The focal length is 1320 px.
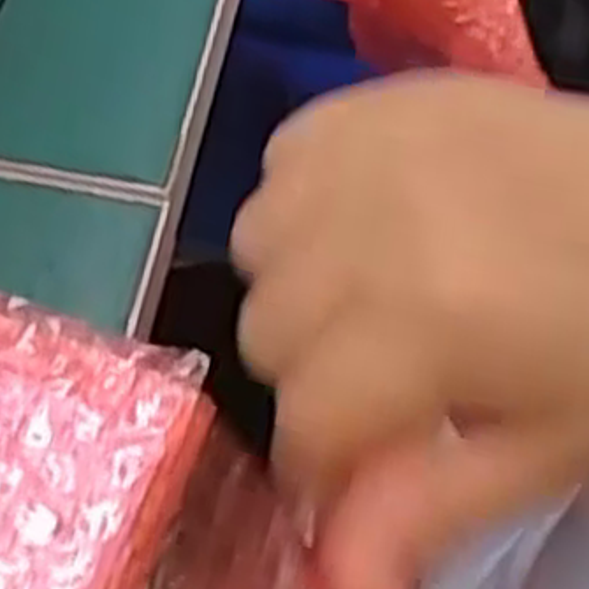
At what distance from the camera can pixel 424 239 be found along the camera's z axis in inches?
9.81

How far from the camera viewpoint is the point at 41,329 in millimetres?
256

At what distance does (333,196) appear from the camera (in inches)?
10.45

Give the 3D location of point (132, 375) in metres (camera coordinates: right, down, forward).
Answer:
(-0.030, 0.015, 0.251)

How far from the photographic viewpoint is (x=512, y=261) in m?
0.250

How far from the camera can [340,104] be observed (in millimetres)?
281

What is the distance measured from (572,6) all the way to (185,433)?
0.145m

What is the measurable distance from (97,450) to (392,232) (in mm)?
68

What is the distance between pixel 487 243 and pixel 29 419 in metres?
0.092

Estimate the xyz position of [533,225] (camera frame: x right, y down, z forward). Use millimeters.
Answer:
(46, -13, 256)

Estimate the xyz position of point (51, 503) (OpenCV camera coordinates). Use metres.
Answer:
(-0.043, 0.037, 0.240)

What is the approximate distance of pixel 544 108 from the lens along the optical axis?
28.3 cm

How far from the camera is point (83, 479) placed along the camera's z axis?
0.792 feet

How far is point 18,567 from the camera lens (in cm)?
23.6

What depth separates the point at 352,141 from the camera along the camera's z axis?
0.893 feet

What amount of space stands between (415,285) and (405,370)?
15 millimetres
